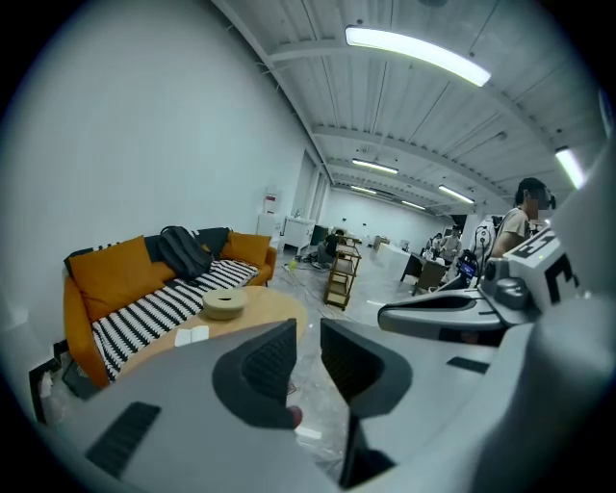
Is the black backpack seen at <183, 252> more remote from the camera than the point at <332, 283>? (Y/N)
N.
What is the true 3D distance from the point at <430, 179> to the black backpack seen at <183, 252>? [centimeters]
546.9 centimeters.
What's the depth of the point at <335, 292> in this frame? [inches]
66.3 inches.
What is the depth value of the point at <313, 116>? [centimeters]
225.5 centimeters.
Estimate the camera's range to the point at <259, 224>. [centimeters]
219.4 centimeters.
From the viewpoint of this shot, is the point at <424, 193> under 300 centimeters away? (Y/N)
N.
